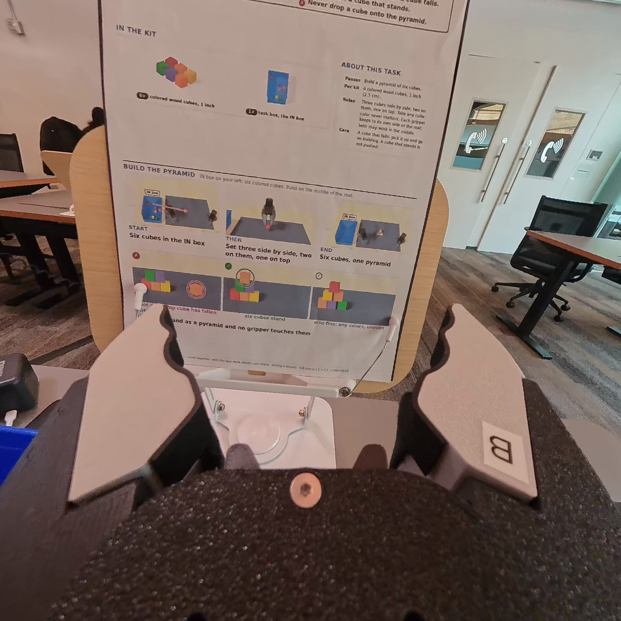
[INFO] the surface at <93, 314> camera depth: 26.2 centimetres
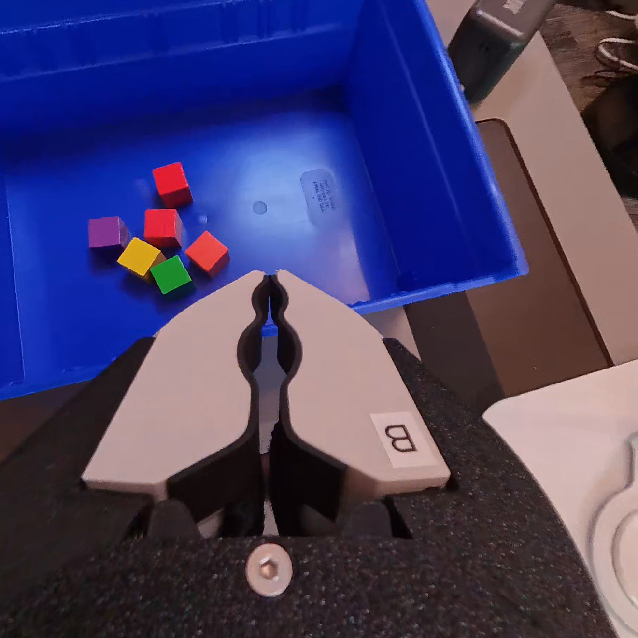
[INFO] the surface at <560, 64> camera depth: 128.3 centimetres
